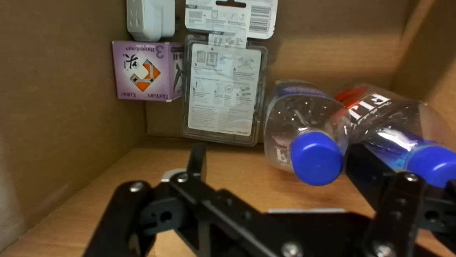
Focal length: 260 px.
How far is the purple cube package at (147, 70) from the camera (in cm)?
27.1
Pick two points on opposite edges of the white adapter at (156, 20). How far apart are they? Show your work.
Physical size ≈ 5.6 cm
Edges: (126, 20), (175, 20)
Size in pixels = 175 − 126 = 49 px
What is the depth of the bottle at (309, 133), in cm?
18.9
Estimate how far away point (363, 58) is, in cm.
30.0
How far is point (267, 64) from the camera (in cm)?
31.4
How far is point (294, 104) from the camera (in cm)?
20.0
